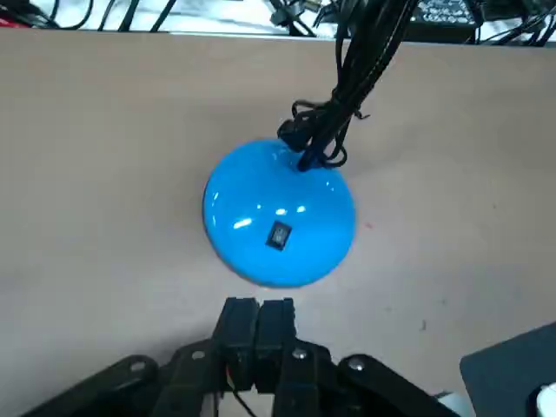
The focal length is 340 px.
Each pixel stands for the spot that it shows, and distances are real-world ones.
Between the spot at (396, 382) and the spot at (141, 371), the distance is 0.071 metres.
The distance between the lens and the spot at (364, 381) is 0.091 metres.
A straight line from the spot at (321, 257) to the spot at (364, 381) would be 0.203 metres long.
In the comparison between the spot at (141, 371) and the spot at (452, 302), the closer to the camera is the spot at (141, 371).
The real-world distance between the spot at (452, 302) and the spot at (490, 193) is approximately 0.151 metres.
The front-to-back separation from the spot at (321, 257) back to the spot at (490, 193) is 0.099 metres.
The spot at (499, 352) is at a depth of 0.321 metres.
